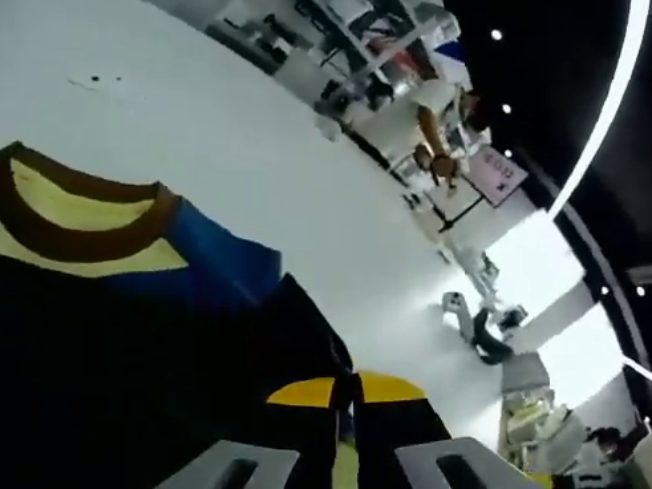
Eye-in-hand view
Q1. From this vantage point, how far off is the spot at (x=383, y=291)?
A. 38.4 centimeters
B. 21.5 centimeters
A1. A. 38.4 centimeters

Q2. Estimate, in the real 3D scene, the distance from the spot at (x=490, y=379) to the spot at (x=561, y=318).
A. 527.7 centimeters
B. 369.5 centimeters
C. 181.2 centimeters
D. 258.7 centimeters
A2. A. 527.7 centimeters

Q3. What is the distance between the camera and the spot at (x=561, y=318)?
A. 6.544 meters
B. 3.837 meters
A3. B. 3.837 meters

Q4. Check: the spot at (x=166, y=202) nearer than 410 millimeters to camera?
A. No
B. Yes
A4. B. Yes

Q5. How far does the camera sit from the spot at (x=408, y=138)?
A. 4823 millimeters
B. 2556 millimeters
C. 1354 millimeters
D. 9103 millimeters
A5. C. 1354 millimeters

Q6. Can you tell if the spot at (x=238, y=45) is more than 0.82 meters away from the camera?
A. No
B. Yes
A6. B. Yes

